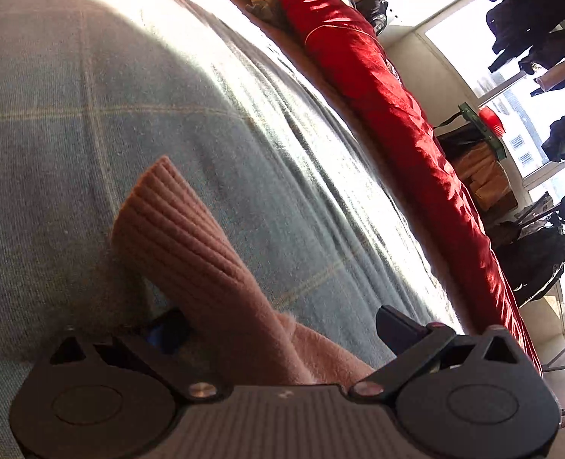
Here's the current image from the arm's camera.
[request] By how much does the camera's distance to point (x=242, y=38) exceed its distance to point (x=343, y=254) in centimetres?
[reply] 12.1 centimeters
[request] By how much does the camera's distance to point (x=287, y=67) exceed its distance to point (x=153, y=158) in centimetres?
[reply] 29.4 centimeters
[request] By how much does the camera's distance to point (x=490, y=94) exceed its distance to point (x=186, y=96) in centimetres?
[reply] 139.0 centimeters
